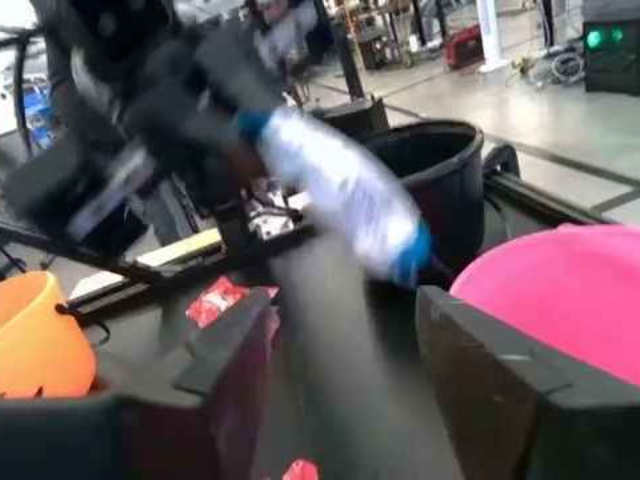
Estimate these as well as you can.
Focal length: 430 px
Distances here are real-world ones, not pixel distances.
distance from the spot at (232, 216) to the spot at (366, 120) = 80 in
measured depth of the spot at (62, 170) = 7 in
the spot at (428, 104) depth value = 162 in
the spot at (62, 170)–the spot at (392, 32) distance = 224 in
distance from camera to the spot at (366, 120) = 100 in
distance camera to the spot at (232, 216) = 25 in
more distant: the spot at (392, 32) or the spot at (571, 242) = The spot at (392, 32)
